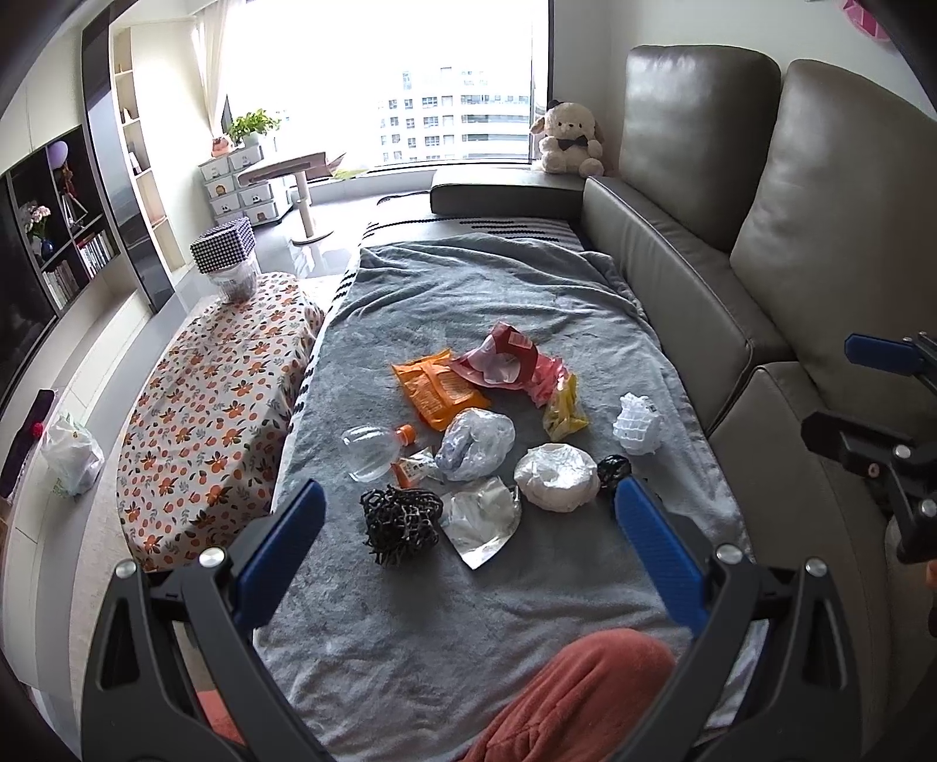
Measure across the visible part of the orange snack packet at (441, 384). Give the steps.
Real span ≈ 9.6 cm
Edges: (413, 404), (457, 374)
Span in the image = sqrt((457 - 413)^2 + (404 - 374)^2) = 53 px
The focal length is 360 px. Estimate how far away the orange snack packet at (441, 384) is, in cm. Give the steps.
Distance = focal length * real span / span in the image = 360 * 9.6 / 53 = 65.2 cm
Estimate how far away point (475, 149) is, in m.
2.907
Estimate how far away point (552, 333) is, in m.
0.739
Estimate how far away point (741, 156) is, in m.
0.479
